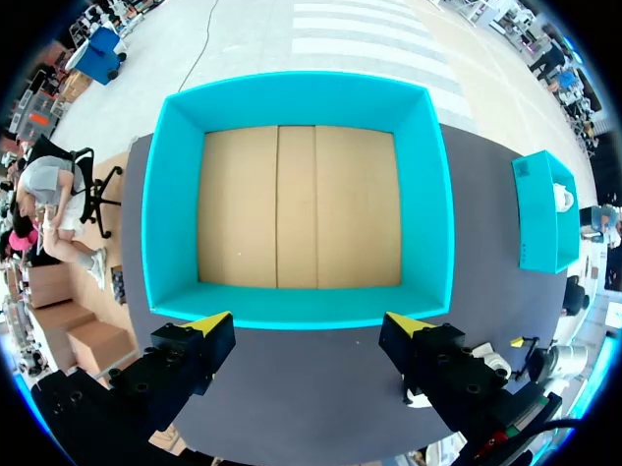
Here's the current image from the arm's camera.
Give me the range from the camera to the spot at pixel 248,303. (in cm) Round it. 25 centimeters.
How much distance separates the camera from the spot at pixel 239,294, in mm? 285 millimeters.
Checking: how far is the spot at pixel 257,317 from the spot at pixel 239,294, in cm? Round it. 9 centimeters.
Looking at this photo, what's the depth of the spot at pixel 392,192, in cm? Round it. 34 centimeters.
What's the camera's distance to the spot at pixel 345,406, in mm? 332 millimeters.
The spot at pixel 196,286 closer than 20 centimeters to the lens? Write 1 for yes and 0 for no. 0
